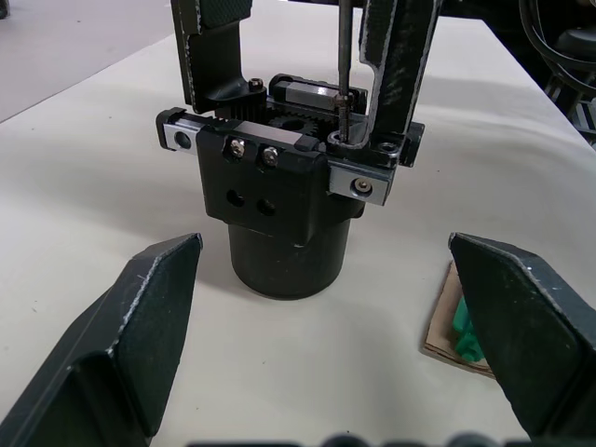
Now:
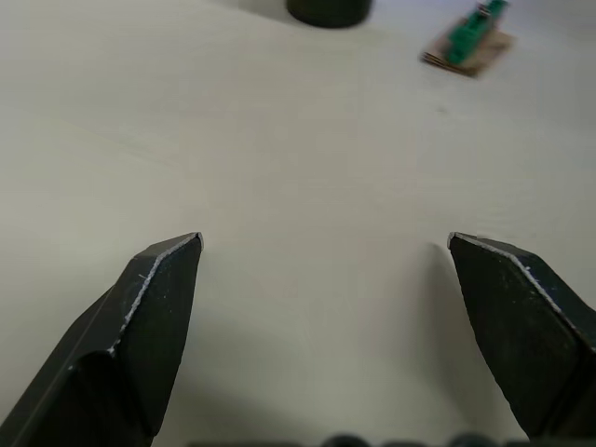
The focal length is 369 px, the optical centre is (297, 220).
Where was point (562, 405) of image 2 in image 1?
on the gripper
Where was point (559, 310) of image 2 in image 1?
on the gripper
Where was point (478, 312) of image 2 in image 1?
on the gripper
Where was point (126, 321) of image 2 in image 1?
on the gripper
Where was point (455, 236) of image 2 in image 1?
on the gripper
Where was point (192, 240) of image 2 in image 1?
on the gripper
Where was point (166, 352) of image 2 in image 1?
on the gripper
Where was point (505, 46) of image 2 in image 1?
hidden
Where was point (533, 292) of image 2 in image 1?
on the gripper
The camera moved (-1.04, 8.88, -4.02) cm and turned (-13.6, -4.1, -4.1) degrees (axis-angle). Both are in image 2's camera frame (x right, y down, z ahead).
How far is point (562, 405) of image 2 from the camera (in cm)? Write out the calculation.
In image 1: it moves with the camera, so can't triangulate
Depth by eye ≈ 6.0 cm
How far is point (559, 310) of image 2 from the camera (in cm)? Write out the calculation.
In image 1: it moves with the camera, so can't triangulate
Depth by eye ≈ 6.1 cm
